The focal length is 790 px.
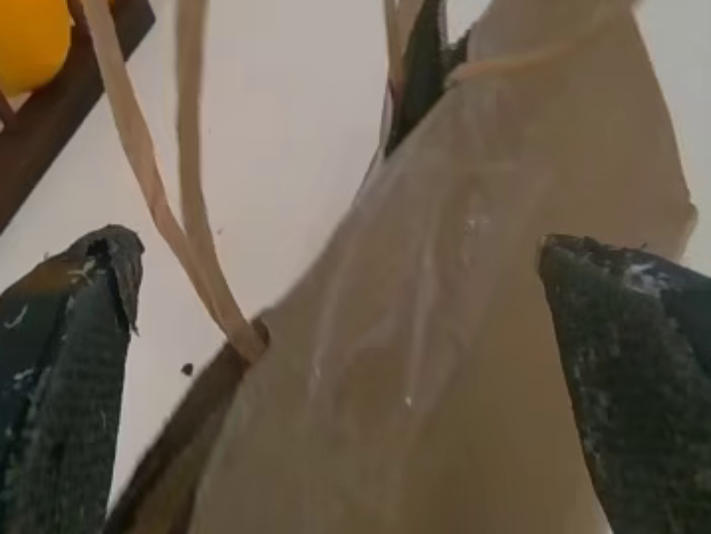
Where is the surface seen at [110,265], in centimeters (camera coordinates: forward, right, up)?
(9.0, -2.9, 0.0)

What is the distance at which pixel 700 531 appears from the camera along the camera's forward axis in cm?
7.4

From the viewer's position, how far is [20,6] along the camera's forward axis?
1.013 ft

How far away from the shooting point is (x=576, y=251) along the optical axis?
0.325 feet

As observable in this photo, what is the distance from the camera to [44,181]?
0.361m

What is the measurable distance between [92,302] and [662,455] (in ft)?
0.192

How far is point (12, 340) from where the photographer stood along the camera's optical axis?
0.236 feet

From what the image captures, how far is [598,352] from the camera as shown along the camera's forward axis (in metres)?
0.092

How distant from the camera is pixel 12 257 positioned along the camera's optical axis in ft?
1.094

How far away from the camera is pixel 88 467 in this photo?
3.12 inches

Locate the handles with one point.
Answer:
(193,12)

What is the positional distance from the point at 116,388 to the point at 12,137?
1.007 ft

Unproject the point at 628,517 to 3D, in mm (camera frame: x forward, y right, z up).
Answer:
(86, 28, -25)

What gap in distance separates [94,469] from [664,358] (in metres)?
0.058

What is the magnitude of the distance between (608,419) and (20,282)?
66mm
